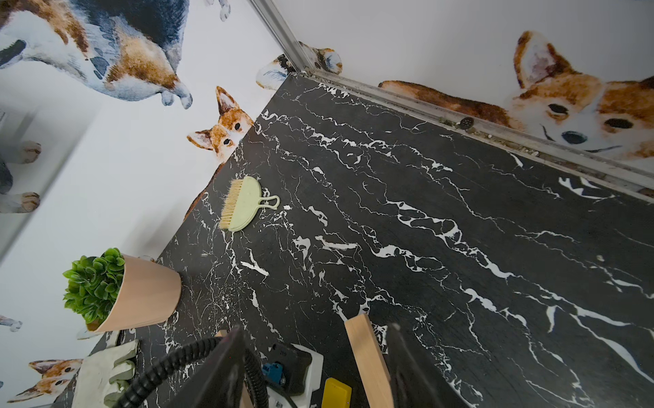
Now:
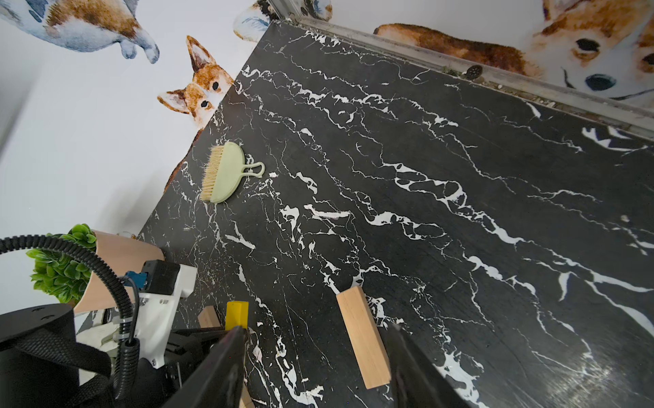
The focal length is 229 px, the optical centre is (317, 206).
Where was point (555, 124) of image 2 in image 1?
[535, 173]
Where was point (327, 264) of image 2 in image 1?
[336, 292]
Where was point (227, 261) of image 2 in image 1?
[241, 287]
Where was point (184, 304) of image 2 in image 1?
[198, 327]
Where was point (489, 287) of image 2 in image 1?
[484, 318]
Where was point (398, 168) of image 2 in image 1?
[400, 206]
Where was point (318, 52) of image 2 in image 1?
[330, 102]
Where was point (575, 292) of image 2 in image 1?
[562, 325]
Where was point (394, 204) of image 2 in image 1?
[397, 238]
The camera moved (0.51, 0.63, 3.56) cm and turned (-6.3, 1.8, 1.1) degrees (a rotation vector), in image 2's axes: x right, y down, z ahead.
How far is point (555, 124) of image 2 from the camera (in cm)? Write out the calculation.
Same point in image 1: (535, 173)
Lens distortion: small
Corrected for the turn = (535, 173) rotated by (6.3, -1.8, -1.1) degrees = (526, 144)
Shift in x = 526 − 555 = -29 px
Pixels from centre = 526 − 317 = 209 px
Depth = (focal length × move right − pixels from centre × move ahead) ÷ shift = (229 × 0.51 − 209 × 3.56) ÷ (-29) = (116.79 − 744.04) ÷ (-29) = -627.25 ÷ (-29) = 21.6 cm
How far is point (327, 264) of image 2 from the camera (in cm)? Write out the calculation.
Same point in image 1: (336, 292)
Lens distortion: small
Corrected for the turn = (336, 292) rotated by (6.3, -1.8, -1.1) degrees = (330, 264)
Shift in x = 330 − 327 = 3 px, too small to triangulate
Depth by eye ≈ 29.9 cm
